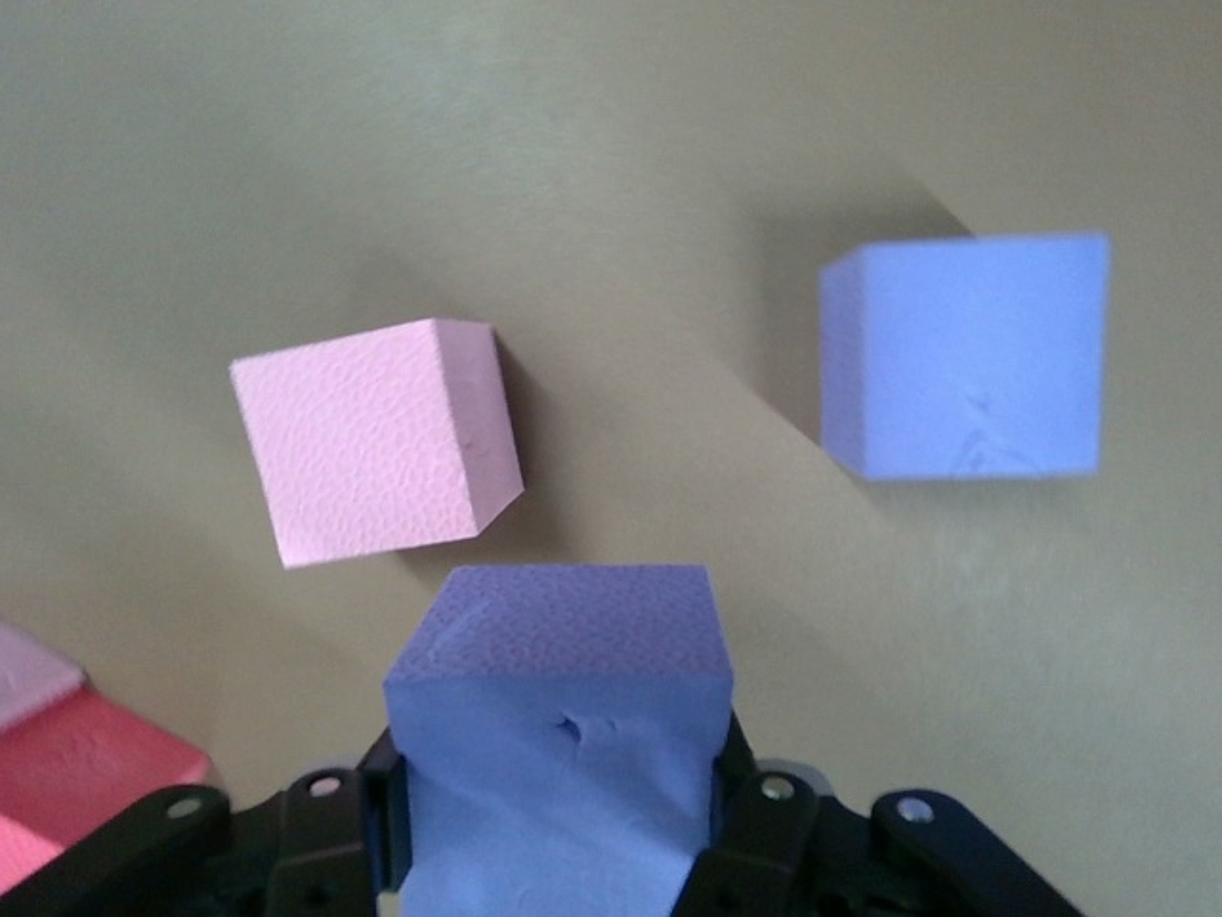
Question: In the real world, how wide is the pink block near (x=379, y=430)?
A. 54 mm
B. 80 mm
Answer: B. 80 mm

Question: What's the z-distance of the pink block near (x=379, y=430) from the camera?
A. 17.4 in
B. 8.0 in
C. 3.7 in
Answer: B. 8.0 in

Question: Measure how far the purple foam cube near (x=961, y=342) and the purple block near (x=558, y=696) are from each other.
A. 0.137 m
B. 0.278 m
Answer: A. 0.137 m

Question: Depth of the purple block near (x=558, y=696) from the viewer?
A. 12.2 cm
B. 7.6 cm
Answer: A. 12.2 cm

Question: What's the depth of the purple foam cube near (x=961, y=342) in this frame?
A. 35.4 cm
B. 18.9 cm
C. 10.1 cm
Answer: B. 18.9 cm

